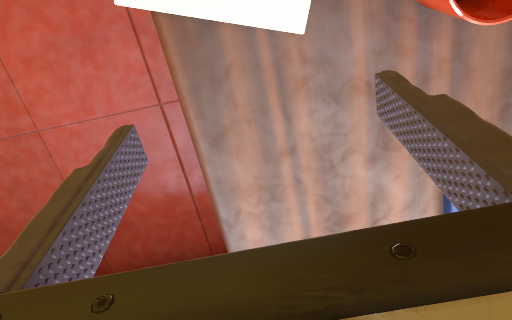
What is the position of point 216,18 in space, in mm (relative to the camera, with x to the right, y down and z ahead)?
(-41, -148, 399)

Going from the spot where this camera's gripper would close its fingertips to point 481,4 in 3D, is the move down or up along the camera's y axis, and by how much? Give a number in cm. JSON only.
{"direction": "up", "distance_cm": 12.6}

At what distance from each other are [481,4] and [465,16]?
6.8cm

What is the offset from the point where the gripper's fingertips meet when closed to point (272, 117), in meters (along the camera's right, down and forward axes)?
(0.020, -0.029, 0.250)

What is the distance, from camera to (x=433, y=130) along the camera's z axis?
0.440 feet

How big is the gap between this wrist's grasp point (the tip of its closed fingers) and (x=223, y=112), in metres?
0.251

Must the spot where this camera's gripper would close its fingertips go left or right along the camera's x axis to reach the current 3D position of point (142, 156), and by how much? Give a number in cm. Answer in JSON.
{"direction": "left", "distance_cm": 6.2}

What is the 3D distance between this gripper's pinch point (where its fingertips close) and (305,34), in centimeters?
24.1

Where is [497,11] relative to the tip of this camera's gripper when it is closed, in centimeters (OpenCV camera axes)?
(21.2, -10.8, 12.8)

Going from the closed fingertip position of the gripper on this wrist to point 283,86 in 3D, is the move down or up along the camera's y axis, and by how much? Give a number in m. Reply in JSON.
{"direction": "up", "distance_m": 0.063}

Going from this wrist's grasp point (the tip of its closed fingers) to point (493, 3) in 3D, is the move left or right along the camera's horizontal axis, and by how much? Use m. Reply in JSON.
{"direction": "right", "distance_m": 0.218}

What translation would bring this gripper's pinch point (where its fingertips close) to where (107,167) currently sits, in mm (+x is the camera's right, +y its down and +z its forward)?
(-64, 25, -41)

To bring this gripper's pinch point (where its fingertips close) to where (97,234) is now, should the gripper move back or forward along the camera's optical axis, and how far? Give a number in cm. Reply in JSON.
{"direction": "back", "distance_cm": 6.1}

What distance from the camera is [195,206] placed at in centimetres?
141.5

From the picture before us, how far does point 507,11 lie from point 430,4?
6.4 centimetres

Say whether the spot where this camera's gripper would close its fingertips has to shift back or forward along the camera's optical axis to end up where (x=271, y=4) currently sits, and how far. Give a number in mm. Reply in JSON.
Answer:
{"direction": "forward", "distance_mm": 187}

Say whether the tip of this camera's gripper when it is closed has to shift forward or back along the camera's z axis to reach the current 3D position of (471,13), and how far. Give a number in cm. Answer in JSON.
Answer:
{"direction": "forward", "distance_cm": 14.4}

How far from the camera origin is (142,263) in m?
1.538

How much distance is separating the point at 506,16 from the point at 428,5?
0.074 metres

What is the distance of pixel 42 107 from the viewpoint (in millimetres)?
1225
